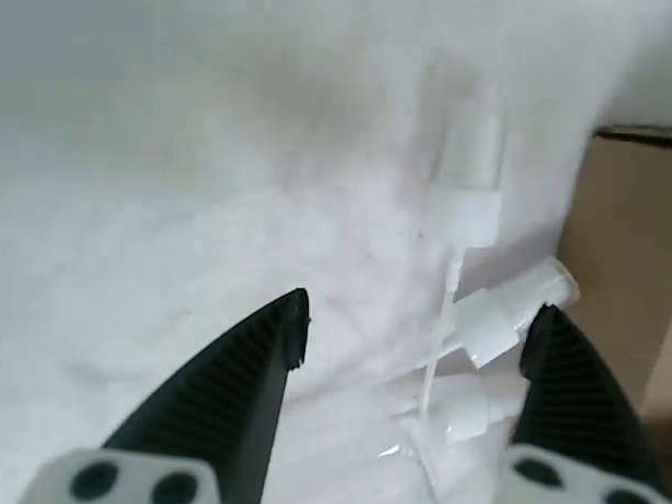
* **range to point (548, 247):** 18.8 centimeters
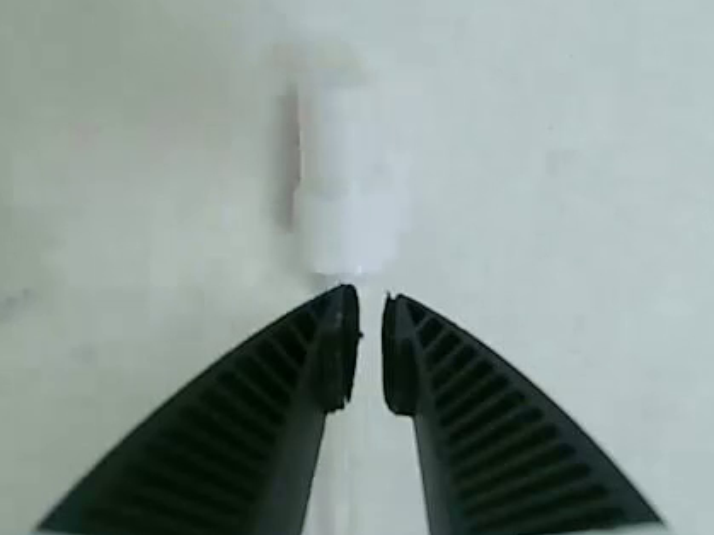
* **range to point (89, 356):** 19.3 centimeters
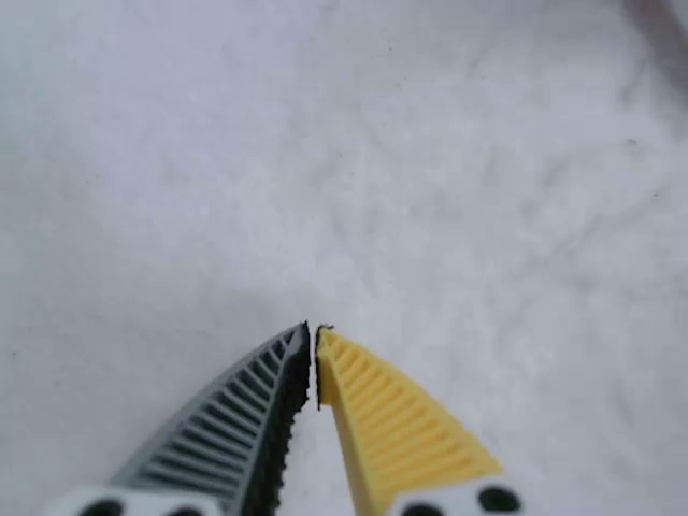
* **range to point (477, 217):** 15.2 centimeters
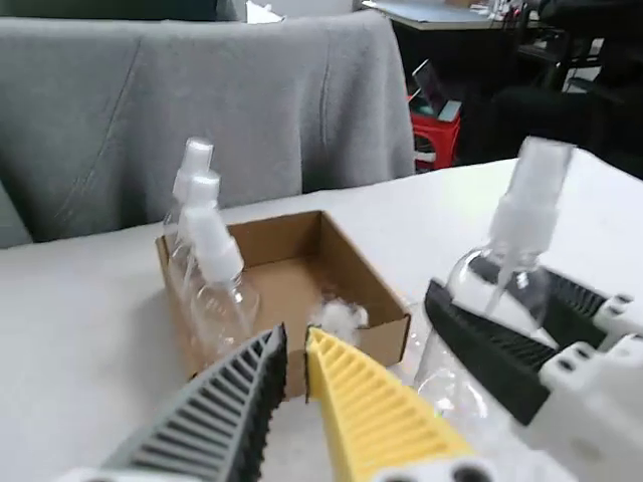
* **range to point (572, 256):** 49.4 centimeters
